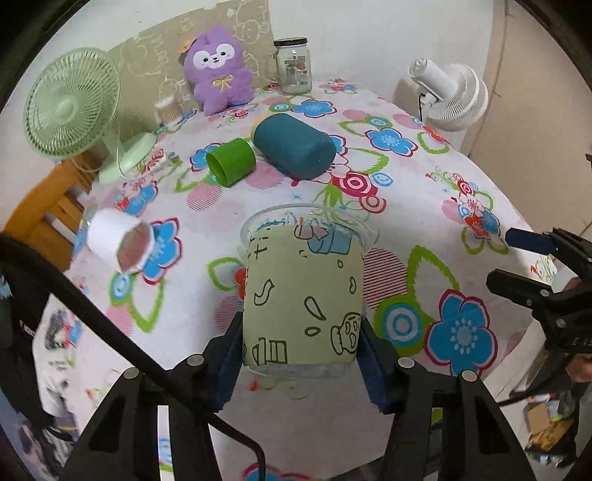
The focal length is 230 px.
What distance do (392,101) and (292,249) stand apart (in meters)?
0.895

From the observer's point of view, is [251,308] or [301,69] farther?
[301,69]

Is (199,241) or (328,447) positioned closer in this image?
(328,447)

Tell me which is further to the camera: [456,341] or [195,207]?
[195,207]

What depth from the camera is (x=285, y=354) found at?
0.087 meters

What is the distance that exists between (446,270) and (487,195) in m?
0.169

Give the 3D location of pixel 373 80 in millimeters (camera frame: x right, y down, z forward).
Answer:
(256, -605, 570)

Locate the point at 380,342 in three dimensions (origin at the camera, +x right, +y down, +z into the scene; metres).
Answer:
(0.035, 0.037, 0.089)

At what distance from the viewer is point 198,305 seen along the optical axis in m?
0.202

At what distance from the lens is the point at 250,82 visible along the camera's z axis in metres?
0.397

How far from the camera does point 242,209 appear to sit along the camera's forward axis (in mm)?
253

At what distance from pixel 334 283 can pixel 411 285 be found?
0.131 m

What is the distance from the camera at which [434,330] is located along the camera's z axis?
0.168m

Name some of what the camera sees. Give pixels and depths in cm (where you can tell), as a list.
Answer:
- green fan (70,107)
- purple plush (219,70): 33.5 cm
- glass jar (295,66)
- teal cylinder (292,146): 23.2 cm
- pale green doodle sleeve (302,296): 9.4 cm

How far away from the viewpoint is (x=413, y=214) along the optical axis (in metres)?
0.229

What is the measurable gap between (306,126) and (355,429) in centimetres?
31.7

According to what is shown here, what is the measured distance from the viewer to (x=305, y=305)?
0.093 metres

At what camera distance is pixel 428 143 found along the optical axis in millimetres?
298
